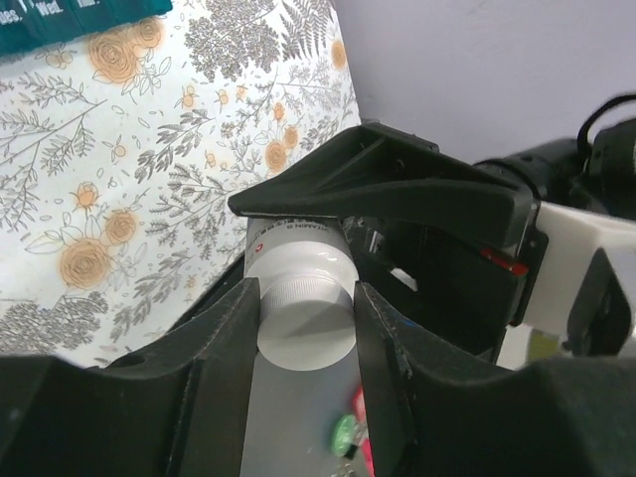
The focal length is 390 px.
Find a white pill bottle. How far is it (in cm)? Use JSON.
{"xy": [299, 258], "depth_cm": 15.3}
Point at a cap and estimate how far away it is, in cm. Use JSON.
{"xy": [305, 332], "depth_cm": 14.5}
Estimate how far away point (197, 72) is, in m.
0.382
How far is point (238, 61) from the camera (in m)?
0.425
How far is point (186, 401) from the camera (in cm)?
5.9
